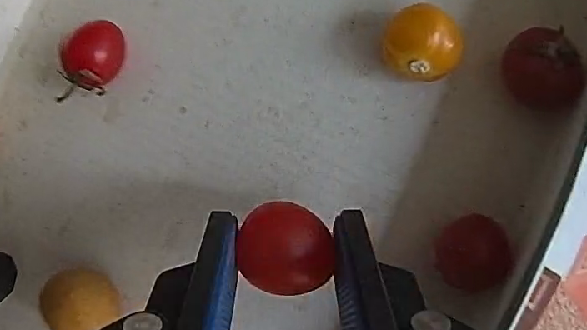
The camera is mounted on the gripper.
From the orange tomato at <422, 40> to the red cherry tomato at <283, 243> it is 6.3 centimetres.
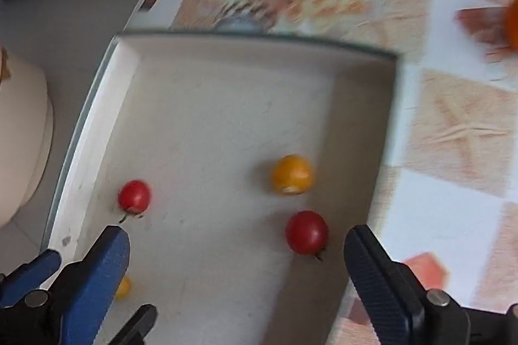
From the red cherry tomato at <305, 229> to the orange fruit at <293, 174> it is 2.9 centimetres.
